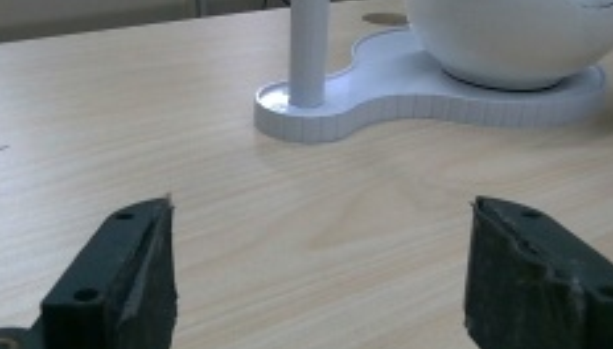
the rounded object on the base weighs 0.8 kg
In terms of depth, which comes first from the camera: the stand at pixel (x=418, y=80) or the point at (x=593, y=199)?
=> The point at (x=593, y=199).
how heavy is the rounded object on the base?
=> 0.8 kg
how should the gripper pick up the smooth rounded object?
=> gently, with a steady grip so it doesn't slip
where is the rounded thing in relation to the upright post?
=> the rounded thing is to the right of the post, on the same base.
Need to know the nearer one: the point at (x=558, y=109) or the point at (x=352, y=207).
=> The point at (x=352, y=207).
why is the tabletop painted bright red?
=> it isn't, it's light wood-grain
